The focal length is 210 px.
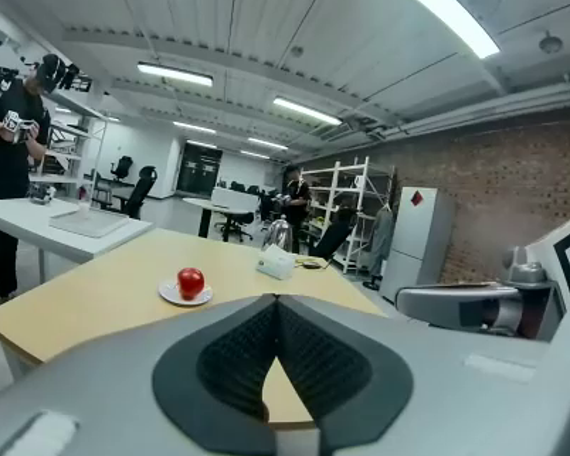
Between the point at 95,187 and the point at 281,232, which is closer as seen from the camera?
the point at 281,232

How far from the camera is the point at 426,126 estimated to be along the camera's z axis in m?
2.592

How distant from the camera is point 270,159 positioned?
5.426 metres

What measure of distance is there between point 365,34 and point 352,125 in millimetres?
2130

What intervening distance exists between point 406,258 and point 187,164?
5.183 meters

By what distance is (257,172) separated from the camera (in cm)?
562.6

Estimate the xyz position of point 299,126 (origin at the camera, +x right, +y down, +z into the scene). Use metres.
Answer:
(0.366, -2.328, 4.576)

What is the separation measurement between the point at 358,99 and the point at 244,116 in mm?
2543

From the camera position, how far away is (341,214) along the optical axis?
69.93 inches

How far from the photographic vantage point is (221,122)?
15.671 ft

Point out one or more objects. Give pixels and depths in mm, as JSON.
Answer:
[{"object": "apple", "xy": [192, 283], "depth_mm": 532}]

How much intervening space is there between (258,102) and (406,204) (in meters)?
3.336

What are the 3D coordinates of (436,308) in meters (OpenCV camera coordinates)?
(0.122, 0.068, 0.155)

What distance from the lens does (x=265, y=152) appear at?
17.252ft

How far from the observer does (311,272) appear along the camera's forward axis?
1.035m

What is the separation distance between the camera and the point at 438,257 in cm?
244.4

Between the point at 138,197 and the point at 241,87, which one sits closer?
the point at 138,197

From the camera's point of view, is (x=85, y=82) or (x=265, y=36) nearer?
(x=265, y=36)
